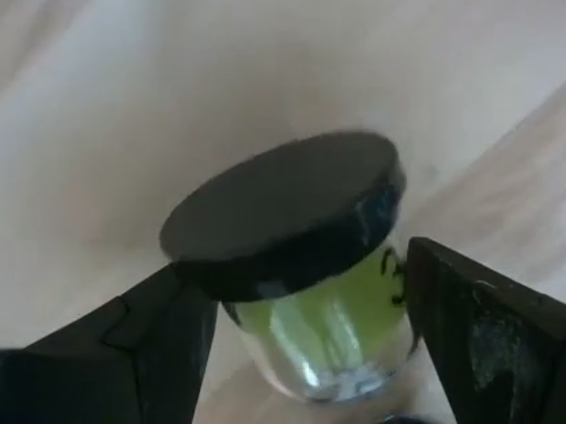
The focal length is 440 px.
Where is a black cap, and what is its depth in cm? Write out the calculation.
Location: (286, 219)
Endpoints: (175, 267), (401, 170)
Size in the image = √((401 - 175)² + (267 - 170)²) = 246 px
Actual size ≈ 4.5 cm
Depth = focal length × actual size / size in the image = 440 × 4.5 / 246 = 8.0 cm
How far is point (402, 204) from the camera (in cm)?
11.4
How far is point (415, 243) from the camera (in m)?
0.103
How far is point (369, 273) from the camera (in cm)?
9.5
